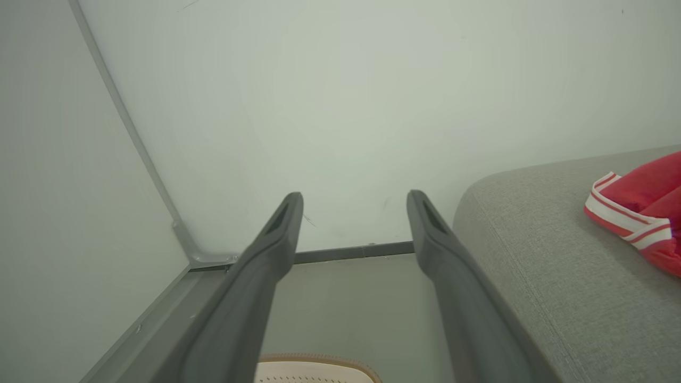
Prompt: Give the 3D distance separating point (392,293) and point (104,200). Reply in plain English.
Response: Point (104,200) lies at a distance from point (392,293) of about 85 centimeters.

Prompt: What's nearer the camera in this picture, point (584,290) or point (392,293)? Reply in plain English.
Response: Point (584,290) and point (392,293) differ in depth, and the closer of them is point (584,290).

Prompt: What is the depth separation between point (536,94) and point (92,111), the farther of the two? Reply in plain English.
Response: The distance from the camera to point (92,111) minus the distance to point (536,94) comes out to 11 centimeters.

Prompt: Could you estimate how far point (82,80) is from the camera? Reply in plain English.
Response: Looking through the camera, point (82,80) is about 71 centimeters away.

Prompt: How far away does point (104,200) sit from the point where this was shot? Reply in plain English.
Response: In this image, the depth of point (104,200) is roughly 72 centimeters.

